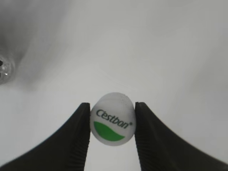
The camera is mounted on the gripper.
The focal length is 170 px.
Taking depth into account, the white cap at (113,123) and the spot at pixel (154,161) are four centimetres apart.
Of the spot at pixel (65,142) and the white cap at (113,123), the camera is closer to the spot at pixel (65,142).
Looking through the camera, the spot at pixel (210,128) is about twenty-seven centimetres away.
The camera's distance to the spot at pixel (125,112) comes out to ten centimetres.
